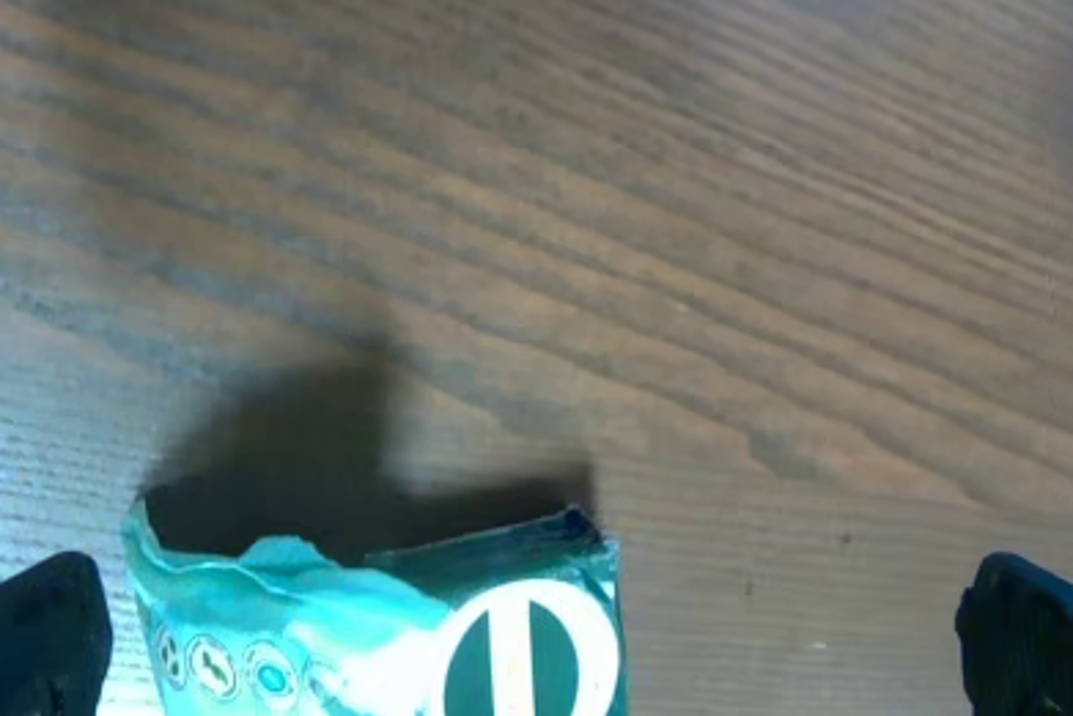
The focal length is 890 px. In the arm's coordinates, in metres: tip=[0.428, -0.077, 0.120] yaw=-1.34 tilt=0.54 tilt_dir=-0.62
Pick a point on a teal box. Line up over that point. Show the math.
Teal box: pixel (528, 698)
Where the gripper would land: (301, 378)
Error right in the picture ~ 0.048 m
Error up in the picture ~ -0.077 m
Picture right, in the arm's axes = (cos(yaw), sin(yaw)) = (cos(-1.34), sin(-1.34)) = (0.229, -0.973)
Picture up, in the arm's axes = (-sin(yaw), cos(yaw)) = (0.973, 0.229)
Move = error right * picture right + error up * picture up = 0.048 * (0.229, -0.973) + (-0.077) * (0.973, 0.229) = (-0.064, -0.064) m
New position = tip + move = (0.428, -0.077) + (-0.064, -0.064) = (0.364, -0.141) m
Distance to move = sqrt((-0.064)**2 + (-0.064)**2) = 0.091 m
Lined up before moving (within 0.02 m)? 0.091 >= 0.02, so no
